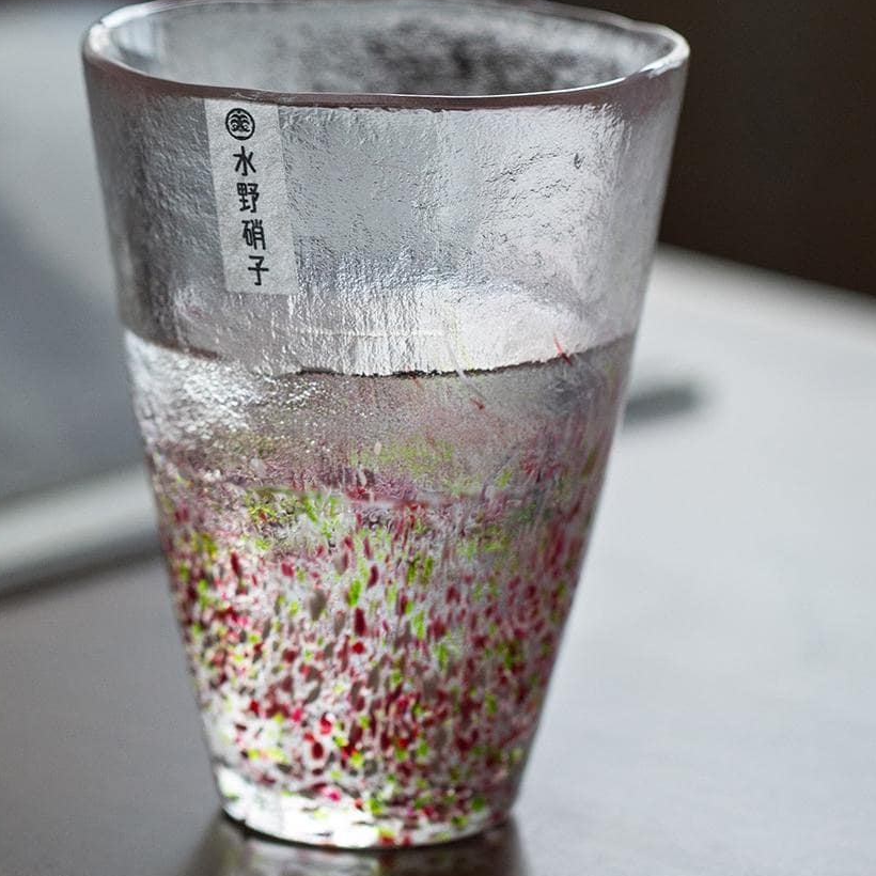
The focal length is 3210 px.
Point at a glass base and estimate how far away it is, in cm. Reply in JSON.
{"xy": [335, 819], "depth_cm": 45.7}
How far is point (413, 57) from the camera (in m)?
0.502
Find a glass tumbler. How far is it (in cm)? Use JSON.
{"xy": [376, 370], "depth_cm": 43.2}
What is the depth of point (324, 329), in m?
0.431
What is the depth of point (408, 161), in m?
0.422
